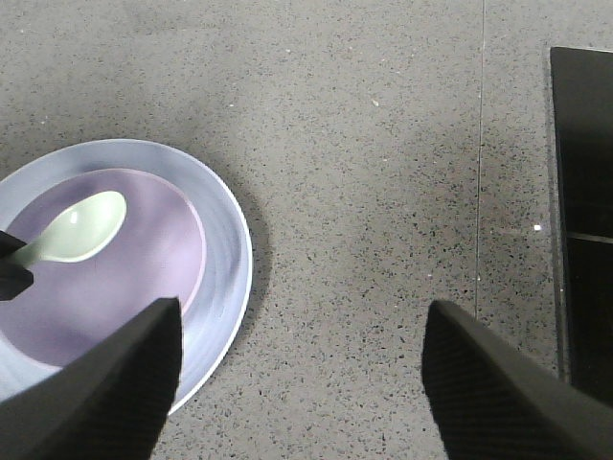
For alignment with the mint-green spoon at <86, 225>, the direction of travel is left.
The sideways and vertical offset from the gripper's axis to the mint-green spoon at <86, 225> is 5.2 inches left and 1.6 inches down.
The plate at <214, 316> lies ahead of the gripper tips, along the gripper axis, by 7.0 inches.
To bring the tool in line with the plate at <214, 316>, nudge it left.
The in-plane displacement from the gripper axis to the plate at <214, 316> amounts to 2.4 inches left and 4.4 inches down.
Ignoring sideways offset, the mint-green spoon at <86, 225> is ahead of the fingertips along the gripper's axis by 6.7 inches.
